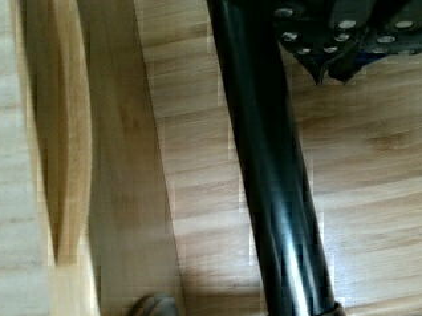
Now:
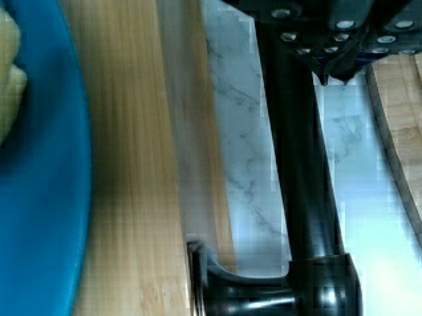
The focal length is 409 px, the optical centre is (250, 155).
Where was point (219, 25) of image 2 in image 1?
out of view
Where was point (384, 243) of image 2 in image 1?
out of view
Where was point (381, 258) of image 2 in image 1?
out of view
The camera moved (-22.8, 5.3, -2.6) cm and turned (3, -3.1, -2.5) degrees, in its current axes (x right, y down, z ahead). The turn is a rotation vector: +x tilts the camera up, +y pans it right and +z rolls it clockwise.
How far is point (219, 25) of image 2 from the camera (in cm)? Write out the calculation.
Same point in image 1: out of view, so can't triangulate
Depth ≈ 26.7 cm
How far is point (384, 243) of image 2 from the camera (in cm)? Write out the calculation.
Same point in image 1: out of view, so can't triangulate
Depth ≈ 23.4 cm
